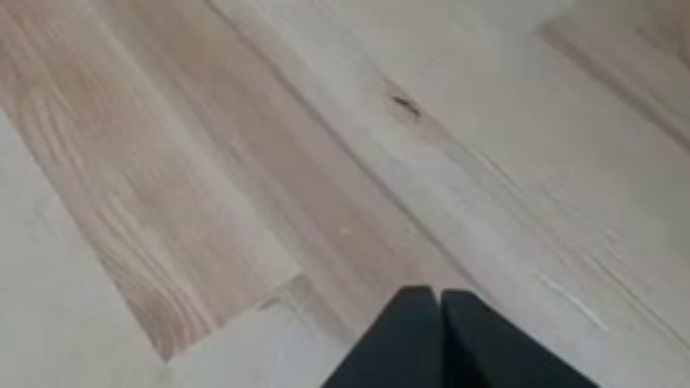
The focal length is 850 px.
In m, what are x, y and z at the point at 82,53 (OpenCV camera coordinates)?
(-0.087, -0.047, 0.286)

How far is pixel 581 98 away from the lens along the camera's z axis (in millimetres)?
264

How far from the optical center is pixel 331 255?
0.238 m

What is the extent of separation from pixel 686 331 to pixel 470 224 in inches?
2.47

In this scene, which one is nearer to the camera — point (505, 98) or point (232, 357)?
point (232, 357)

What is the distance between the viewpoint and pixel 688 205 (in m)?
0.241

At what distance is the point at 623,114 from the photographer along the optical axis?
260 mm

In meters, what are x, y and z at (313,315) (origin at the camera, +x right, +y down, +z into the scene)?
(-0.008, 0.032, 0.228)

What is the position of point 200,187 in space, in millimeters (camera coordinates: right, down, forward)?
(-42, -2, 253)

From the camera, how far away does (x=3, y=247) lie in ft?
0.804

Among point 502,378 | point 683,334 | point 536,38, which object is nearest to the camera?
point 502,378

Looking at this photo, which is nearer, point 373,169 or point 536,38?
point 373,169

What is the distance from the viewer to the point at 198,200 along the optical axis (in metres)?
0.251

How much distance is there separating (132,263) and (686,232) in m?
0.154

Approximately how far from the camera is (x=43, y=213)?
25.1 cm

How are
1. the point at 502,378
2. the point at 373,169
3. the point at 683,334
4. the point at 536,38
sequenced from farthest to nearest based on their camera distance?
the point at 536,38
the point at 373,169
the point at 683,334
the point at 502,378

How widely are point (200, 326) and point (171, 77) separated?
0.090 m

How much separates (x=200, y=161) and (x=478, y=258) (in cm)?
8.8

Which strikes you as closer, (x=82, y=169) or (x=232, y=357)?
(x=232, y=357)

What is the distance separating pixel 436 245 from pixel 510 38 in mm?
83

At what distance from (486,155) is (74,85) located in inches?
5.27

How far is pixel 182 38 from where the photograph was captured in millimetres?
287

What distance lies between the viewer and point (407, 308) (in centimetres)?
9.8
